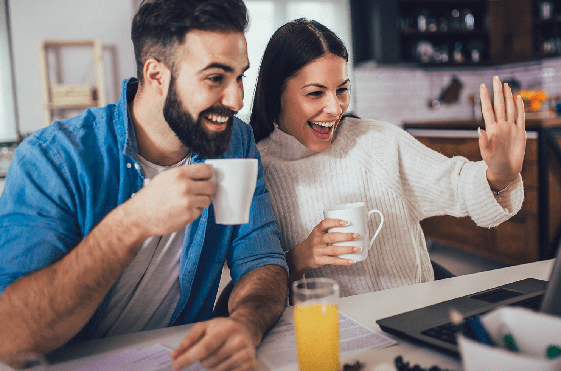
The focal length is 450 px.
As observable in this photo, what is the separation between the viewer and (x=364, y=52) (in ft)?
15.2

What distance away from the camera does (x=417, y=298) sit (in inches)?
37.5

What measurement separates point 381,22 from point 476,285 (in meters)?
3.90

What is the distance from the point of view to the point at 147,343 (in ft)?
2.67

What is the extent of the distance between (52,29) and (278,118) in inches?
117

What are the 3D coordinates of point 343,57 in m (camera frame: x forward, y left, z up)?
(1.38, -0.19, 0.39)

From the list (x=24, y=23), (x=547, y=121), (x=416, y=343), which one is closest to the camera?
(x=416, y=343)

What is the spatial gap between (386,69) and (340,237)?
13.7 feet

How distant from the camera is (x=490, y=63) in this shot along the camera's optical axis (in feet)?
15.9

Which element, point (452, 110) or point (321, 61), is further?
point (452, 110)

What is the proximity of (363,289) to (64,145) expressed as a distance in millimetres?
912

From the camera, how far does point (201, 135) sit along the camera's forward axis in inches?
39.9

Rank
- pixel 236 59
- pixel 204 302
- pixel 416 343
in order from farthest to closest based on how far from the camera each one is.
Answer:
1. pixel 204 302
2. pixel 236 59
3. pixel 416 343

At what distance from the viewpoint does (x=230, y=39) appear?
3.22 feet

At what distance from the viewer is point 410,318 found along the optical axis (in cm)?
81

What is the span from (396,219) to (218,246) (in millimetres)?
574

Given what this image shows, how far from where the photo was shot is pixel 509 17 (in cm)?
467

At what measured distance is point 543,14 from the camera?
4418 millimetres

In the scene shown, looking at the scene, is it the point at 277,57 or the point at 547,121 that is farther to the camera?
the point at 547,121

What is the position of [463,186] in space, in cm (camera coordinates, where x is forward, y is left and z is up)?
(131, -53, 0)

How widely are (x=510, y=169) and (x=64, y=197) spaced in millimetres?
1067

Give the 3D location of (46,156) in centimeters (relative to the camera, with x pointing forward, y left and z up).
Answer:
(94, 49, 6)
